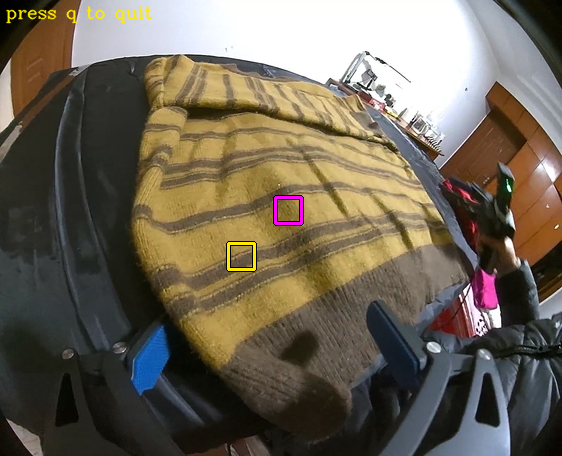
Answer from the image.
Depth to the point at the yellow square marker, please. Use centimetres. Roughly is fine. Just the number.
15
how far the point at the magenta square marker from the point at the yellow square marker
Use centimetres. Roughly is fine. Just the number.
6
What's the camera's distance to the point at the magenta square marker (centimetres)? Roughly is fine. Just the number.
18
